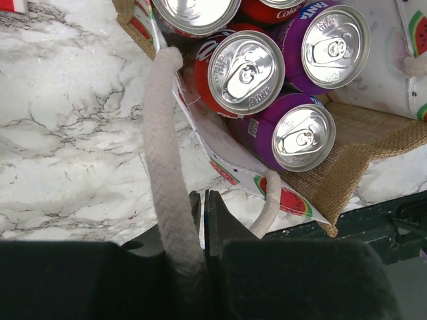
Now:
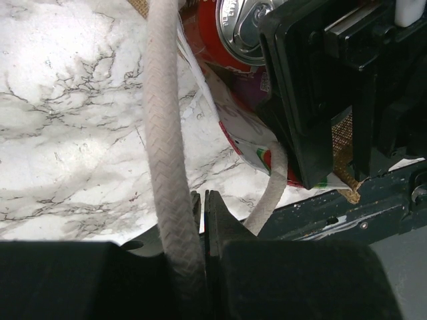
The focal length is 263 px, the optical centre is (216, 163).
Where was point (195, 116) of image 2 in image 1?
[193, 146]
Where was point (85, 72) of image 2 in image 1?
[97, 104]
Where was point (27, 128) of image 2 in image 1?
[42, 149]
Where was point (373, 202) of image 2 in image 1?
[361, 232]
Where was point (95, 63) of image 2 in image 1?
[107, 97]
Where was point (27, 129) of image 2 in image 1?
[43, 150]
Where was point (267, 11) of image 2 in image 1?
[252, 71]
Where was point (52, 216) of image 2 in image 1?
[57, 228]
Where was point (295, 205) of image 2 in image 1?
[284, 231]
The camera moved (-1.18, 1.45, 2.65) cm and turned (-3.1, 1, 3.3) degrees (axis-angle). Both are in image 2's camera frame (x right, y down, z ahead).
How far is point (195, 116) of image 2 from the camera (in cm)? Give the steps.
In image 1: (193, 146)
Lens distortion: small
Corrected for the turn = (193, 146) rotated by (3.1, -1, -3.3) degrees = (187, 133)
Parallax in y = 133 - 116 = 17 px
Pixels from centre = 133 - 163 = -30 px
Depth = (focal length * move down - pixels from centre * move ahead) / parallax = (263 * 1.45 - (-30) * 2.65) / 17 = (381.35 - (-79.5)) / 17 = 460.85 / 17 = 27.1 cm
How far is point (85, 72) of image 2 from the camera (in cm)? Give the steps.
In image 1: (97, 104)
Lens distortion: small
Corrected for the turn = (97, 104) rotated by (3.1, -1, -3.3) degrees = (86, 96)
Parallax in y = 96 - 72 = 24 px
Pixels from centre = 96 - 163 = -67 px
Depth = (focal length * move down - pixels from centre * move ahead) / parallax = (263 * 1.45 - (-67) * 2.65) / 24 = (381.35 - (-177.55)) / 24 = 558.9 / 24 = 23.3 cm
